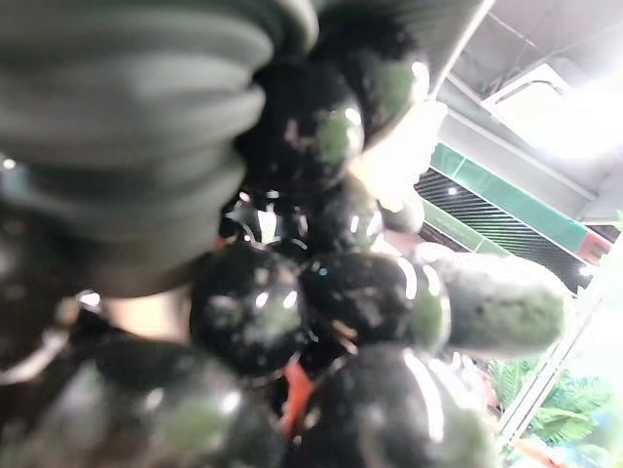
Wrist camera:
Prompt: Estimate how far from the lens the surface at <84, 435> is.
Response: The surface at <84, 435> sits about 6.5 centimeters away.

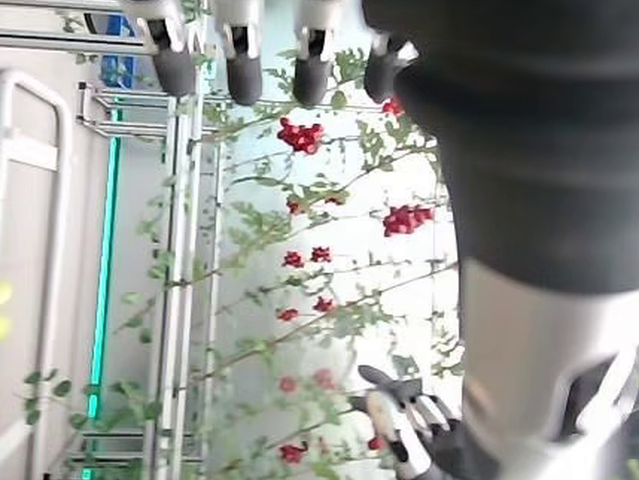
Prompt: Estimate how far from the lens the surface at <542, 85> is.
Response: The surface at <542, 85> sits about 6.2 centimeters away.

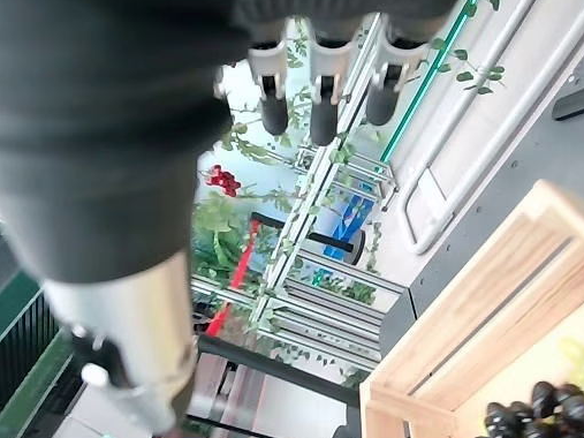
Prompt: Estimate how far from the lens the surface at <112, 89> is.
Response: The surface at <112, 89> sits about 5.6 centimeters away.

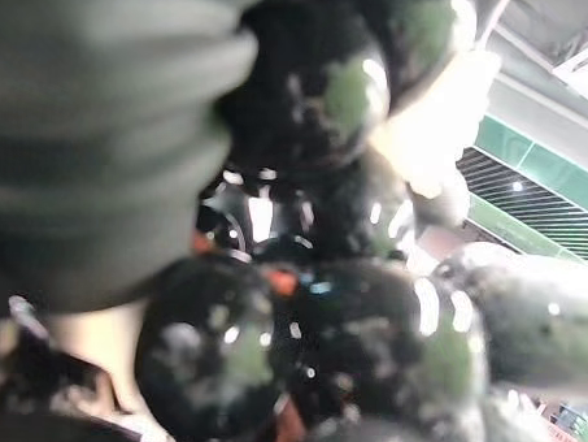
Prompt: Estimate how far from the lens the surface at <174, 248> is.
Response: The surface at <174, 248> sits about 7.2 centimeters away.

